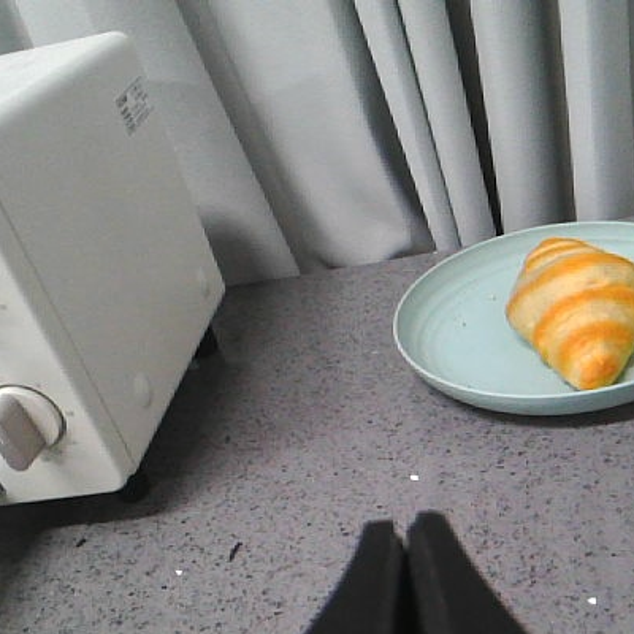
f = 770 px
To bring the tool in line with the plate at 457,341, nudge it right.
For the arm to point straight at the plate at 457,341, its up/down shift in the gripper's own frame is 3.3 in down.
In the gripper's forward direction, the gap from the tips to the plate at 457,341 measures 14.0 in.
